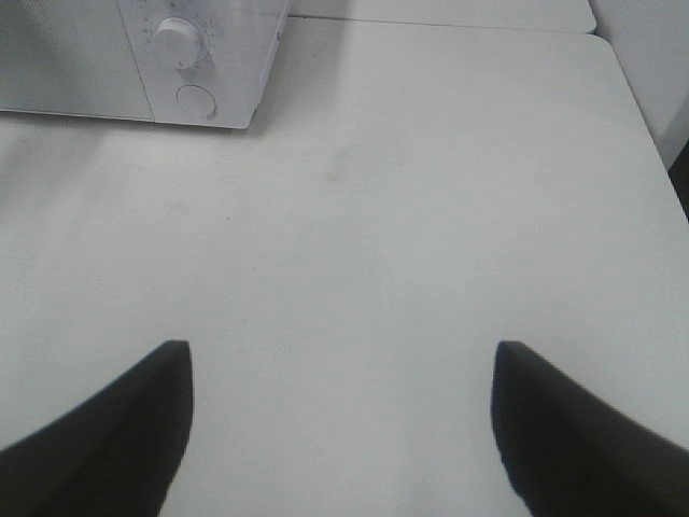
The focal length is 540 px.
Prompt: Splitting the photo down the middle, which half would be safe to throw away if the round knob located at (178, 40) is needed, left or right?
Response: right

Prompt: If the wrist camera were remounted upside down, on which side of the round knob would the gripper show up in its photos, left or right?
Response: left

